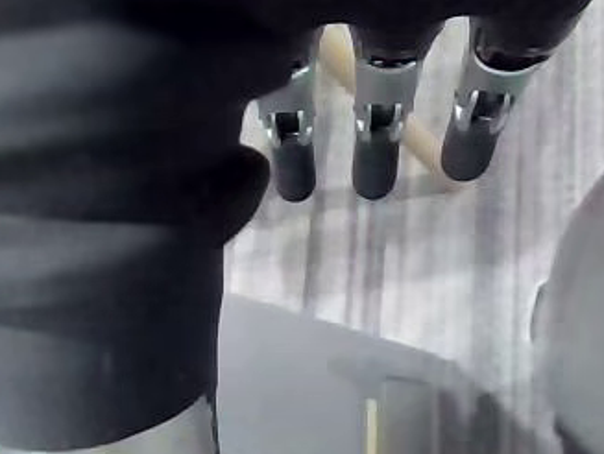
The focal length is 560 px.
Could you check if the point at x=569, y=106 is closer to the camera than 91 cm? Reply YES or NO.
YES
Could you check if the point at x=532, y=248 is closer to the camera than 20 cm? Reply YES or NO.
NO
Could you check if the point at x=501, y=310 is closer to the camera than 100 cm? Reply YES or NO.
YES
